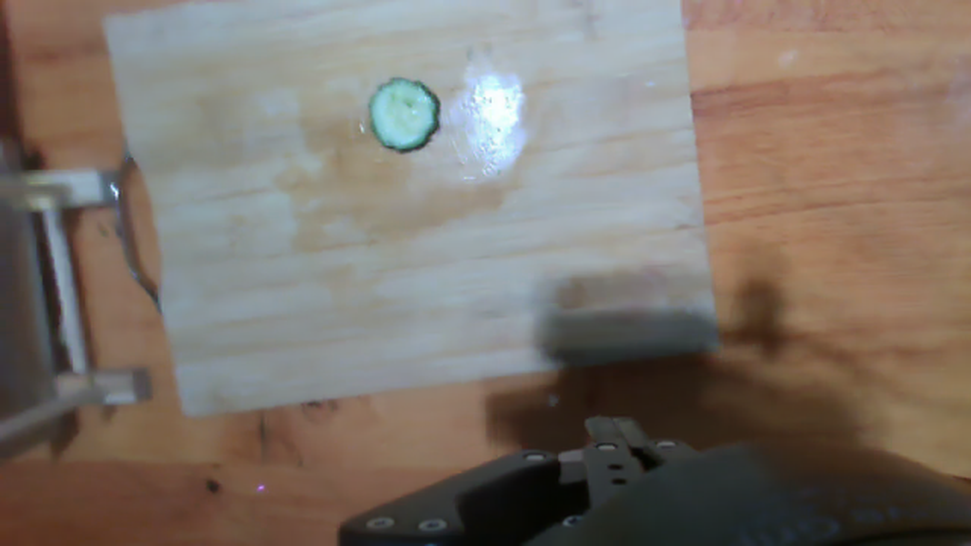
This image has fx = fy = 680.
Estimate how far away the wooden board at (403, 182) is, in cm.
40.4
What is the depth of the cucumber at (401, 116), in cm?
38.3
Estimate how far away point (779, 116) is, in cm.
40.4
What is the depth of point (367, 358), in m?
0.423
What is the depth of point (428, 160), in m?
0.404
